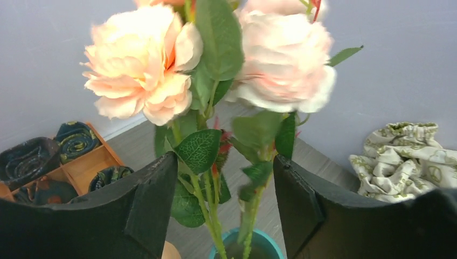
Counting the bouquet and the vase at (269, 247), how many lie further right in the image than the vase: one or none? Answer: none
Suppose a lens blur is added that grows stronger with distance from the camera. Which of the bouquet or the vase would be more blurred? Answer: the vase
Looking from the camera, where would a wedge on the bouquet stop it from drifting sideways into the vase, left or right? Answer: right
In a depth map from this camera where larger values mean farther, would the vase have a smaller value than the bouquet? Answer: no
